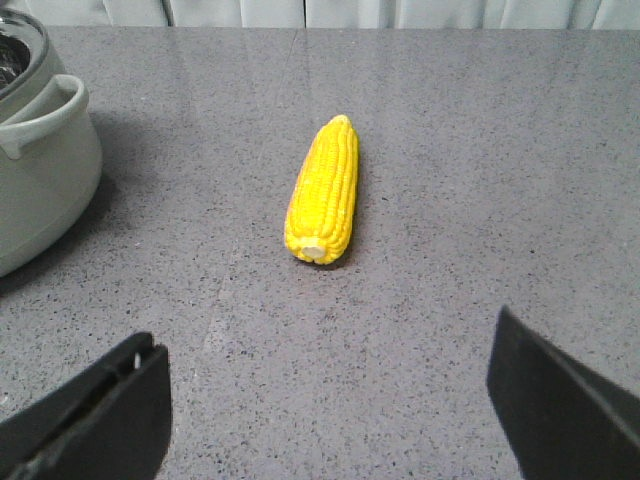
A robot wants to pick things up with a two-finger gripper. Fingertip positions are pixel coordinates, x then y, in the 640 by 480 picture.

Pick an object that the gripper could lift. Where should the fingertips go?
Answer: [[291, 184], [368, 188]]

